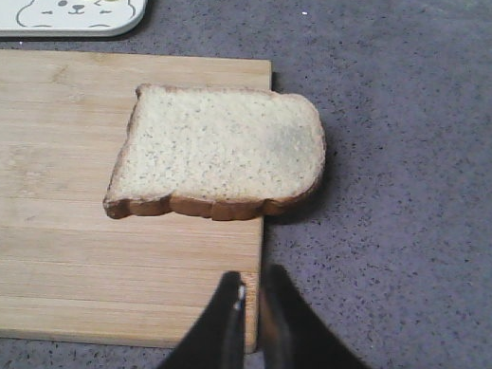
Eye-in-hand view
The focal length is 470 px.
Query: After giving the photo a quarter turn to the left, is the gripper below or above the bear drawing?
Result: Above
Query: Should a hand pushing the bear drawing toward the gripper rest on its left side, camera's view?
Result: Yes
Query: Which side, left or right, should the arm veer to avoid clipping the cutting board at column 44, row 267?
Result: Right
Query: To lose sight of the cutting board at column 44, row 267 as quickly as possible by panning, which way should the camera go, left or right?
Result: Right
